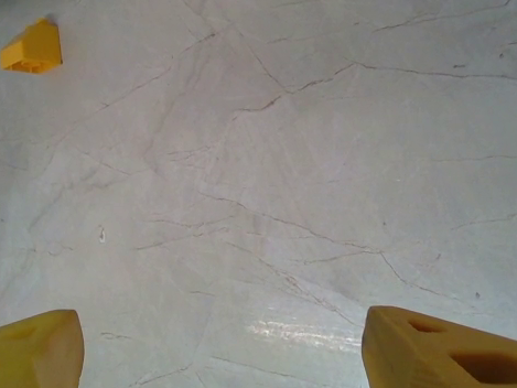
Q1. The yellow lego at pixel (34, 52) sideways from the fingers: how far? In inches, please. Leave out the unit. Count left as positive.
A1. 5.1

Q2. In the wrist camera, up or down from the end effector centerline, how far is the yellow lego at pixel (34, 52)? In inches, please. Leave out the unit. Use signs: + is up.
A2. 0.5

